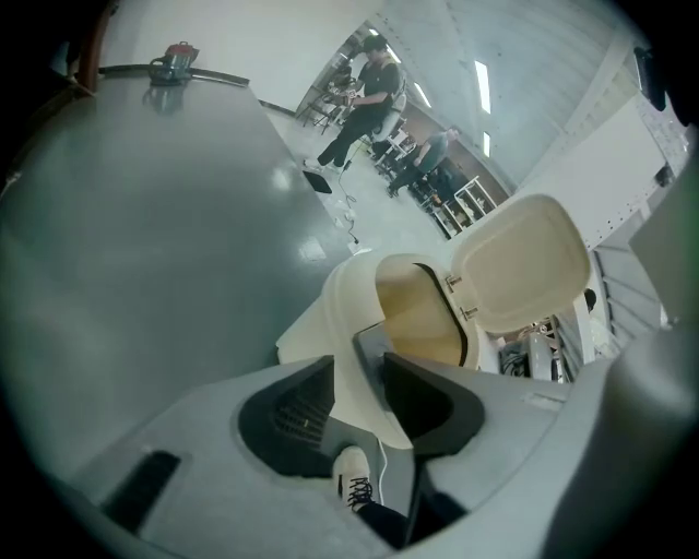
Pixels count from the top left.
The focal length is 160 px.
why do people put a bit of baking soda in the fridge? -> it helps absorb unpleasant smells.
Identify whichever of the spot at (347, 301) and the surface at (409, 156) lies farther from the camera. -> surface at (409, 156)
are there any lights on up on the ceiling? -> yes, there are bright lights glowing on the ceiling.
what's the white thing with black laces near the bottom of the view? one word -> shoe
How far is it from the spot at (347, 301) over to the surface at (209, 198)? Use centimeters. -> 70.1
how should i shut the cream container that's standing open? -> swing its hinged lid down gently
